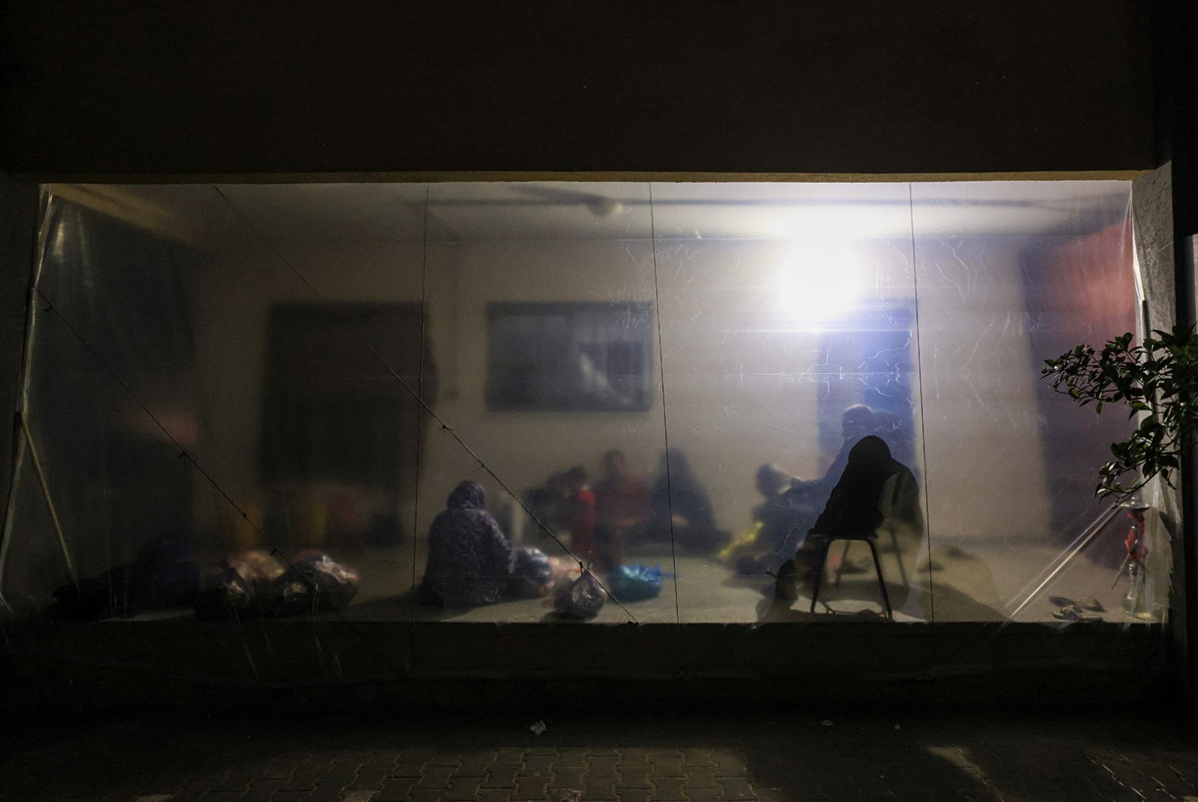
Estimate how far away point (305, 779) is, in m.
3.23
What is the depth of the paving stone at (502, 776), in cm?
323.2
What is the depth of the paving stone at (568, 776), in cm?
321.5
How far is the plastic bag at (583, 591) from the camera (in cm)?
384.0
